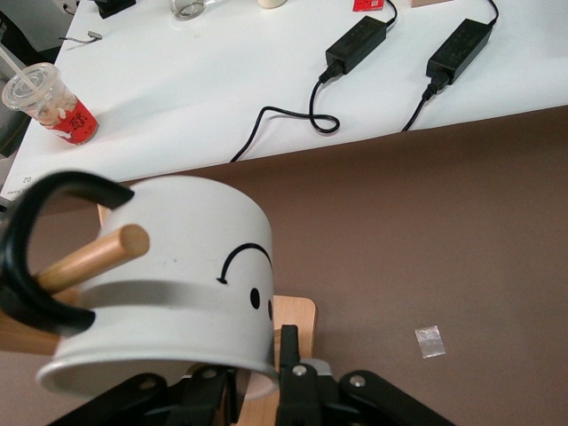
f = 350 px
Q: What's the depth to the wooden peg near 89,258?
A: about 10.3 centimetres
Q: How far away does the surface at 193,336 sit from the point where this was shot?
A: about 11.4 centimetres
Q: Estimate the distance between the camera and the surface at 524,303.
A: about 35.9 centimetres
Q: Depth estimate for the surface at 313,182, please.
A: about 48.3 centimetres
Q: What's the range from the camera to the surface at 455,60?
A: about 50.1 centimetres
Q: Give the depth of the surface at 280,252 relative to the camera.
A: about 44.5 centimetres
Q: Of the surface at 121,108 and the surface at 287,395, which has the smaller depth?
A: the surface at 287,395
